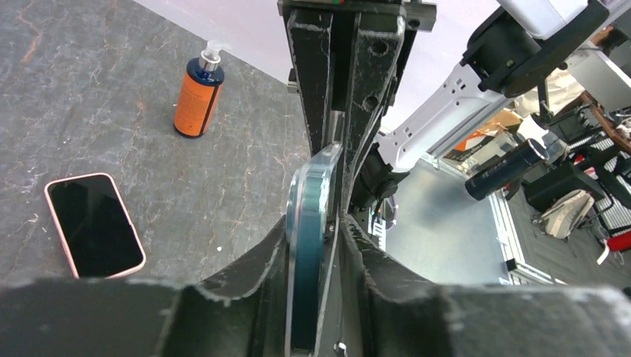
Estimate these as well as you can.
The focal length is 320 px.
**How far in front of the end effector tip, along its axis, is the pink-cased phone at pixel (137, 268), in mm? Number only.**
91

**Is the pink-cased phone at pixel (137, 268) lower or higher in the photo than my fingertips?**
lower

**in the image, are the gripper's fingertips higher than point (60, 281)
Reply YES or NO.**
YES

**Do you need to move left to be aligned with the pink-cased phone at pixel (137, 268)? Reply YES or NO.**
YES

